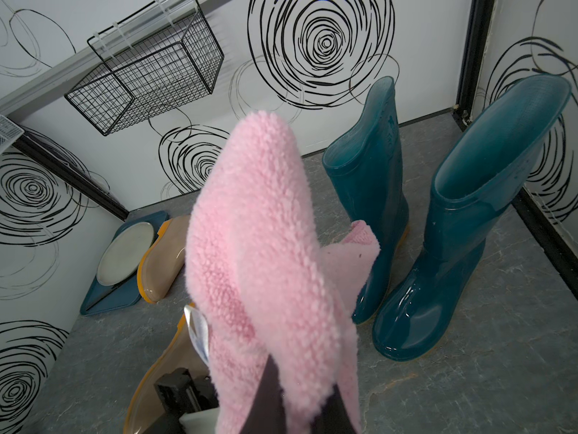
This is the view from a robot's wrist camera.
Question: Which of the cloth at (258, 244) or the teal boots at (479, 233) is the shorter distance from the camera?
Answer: The cloth.

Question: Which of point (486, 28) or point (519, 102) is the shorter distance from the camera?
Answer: Point (519, 102).

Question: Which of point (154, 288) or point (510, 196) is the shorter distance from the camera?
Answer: Point (510, 196).

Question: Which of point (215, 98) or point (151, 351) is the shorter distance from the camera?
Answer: Point (151, 351).

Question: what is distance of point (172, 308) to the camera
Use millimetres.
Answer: Approximately 606 mm.

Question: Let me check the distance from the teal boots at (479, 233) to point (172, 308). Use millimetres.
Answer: Approximately 633 mm.

